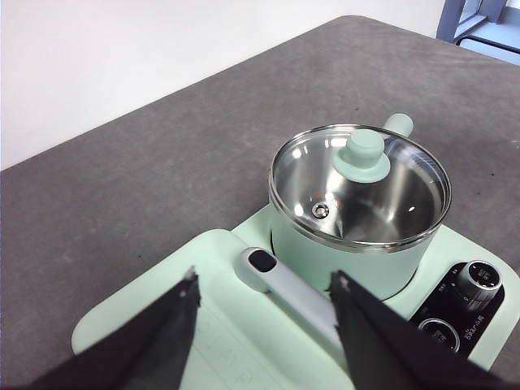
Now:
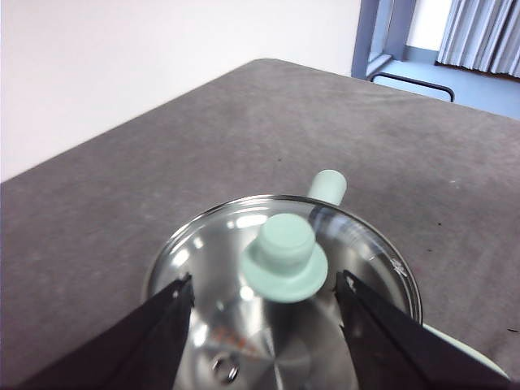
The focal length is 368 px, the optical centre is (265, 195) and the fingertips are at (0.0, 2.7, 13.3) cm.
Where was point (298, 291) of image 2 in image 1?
[369, 177]
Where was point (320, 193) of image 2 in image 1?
[391, 130]
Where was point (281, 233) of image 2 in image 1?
[363, 138]
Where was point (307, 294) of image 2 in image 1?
[375, 180]
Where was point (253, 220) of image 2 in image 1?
[340, 142]
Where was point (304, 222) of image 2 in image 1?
[378, 134]
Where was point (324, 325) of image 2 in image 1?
[376, 221]
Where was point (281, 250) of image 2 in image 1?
[361, 148]
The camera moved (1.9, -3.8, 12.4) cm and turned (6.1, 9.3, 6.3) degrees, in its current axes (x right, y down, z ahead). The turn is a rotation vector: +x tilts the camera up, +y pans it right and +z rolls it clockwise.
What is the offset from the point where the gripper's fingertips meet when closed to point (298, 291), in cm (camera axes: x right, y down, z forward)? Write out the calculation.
Match in image 1: (369, 177)
Lens distortion: small
Corrected for the turn = (369, 177) rotated by (-6.1, -9.3, -6.3) degrees = (306, 208)
Parallax in y = 208 − 291 = -83 px
Pixels from centre = 208 − 195 = 13 px
Depth = (focal length × move down − pixels from centre × move ahead) / parallax = (368 × (-3.8) − 13 × 12.4) / (-83) = (-1398.4 − 161.2) / (-83) = -1559.6 / (-83) = 18.8 cm
Right of the camera = (x − centre x) × depth / focal length = (298 − 265) × 18.8 / 368 = 1.7 cm
Down from the camera = (y − centre y) × depth / focal length = (291 − 195) × 18.8 / 368 = 4.9 cm
From the fingertips = (right, down, depth) − fingertips = (1.7, 4.9, 18.8) − (0.0, 2.7, 13.3) = (1.7, 2.2, 5.5) cm
Between the fingers? no
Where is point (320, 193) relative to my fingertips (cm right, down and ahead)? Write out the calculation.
Match in image 1: (391, 130)
Lens distortion: small
Corrected for the turn = (391, 130) rotated by (-6.1, -9.3, -6.3) degrees = (321, 162)
Parallax in y = 162 − 193 = -31 px
Pixels from centre = 162 − 195 = -33 px
Depth = (focal length × move down − pixels from centre × move ahead) / parallax = (368 × (-3.8) − (-33) × 12.4) / (-31) = (-1398.4 − (-409.2)) / (-31) = -989.2 / (-31) = 31.9 cm
Right of the camera = (x − centre x) × depth / focal length = (320 − 265) × 31.9 / 368 = 4.8 cm
Down from the camera = (y − centre y) × depth / focal length = (193 − 195) × 31.9 / 368 = -0.2 cm
From the fingertips = (right, down, depth) − fingertips = (4.8, -0.2, 31.9) − (0.0, 2.7, 13.3) = (4.8, -2.9, 18.6) cm
Between the fingers? no
